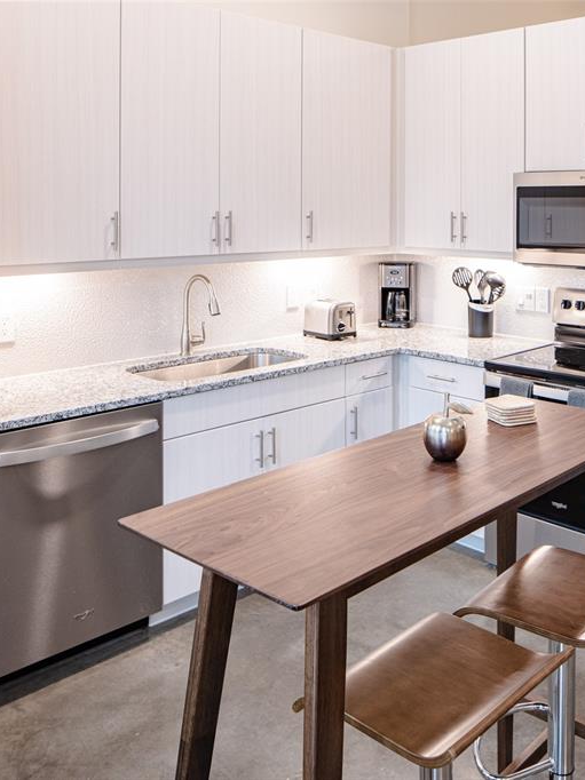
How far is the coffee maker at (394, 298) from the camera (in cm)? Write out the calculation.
Edge pixels: (397, 261), (396, 328)
Actual span ≈ 36.0 cm
Span in the image = sqrt((397 - 396)^2 + (328 - 261)^2) = 67 px
Focal length ≈ 860 px
Depth = focal length * actual span / span in the image = 860 * 36.0 / 67 = 462.1 cm
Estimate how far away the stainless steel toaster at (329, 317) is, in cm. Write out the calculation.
Edge pixels: (303, 319), (356, 319)
Actual span ≈ 26.2 cm
Span in the image = 356 - 303 = 53 px
Depth = focal length * actual span / span in the image = 860 * 26.2 / 53 = 425.1 cm
